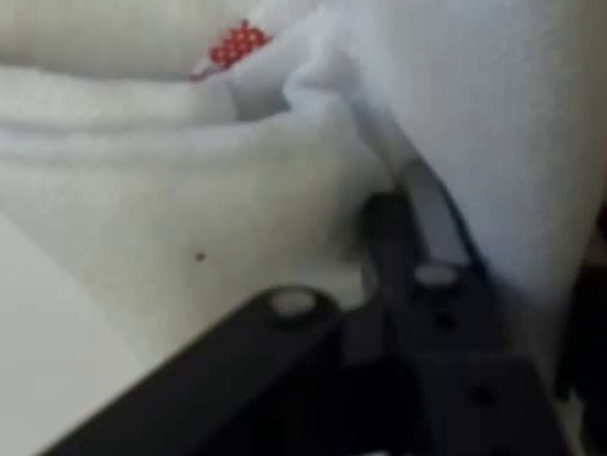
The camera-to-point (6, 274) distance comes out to 0.208 m.
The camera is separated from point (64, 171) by 0.166 m.
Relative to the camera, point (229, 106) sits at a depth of 0.165 m.
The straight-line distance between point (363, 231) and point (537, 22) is 0.044 m.
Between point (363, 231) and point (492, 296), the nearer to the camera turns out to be point (492, 296).
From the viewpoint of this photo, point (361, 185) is 0.160 m away.
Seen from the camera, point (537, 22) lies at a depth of 0.132 m.
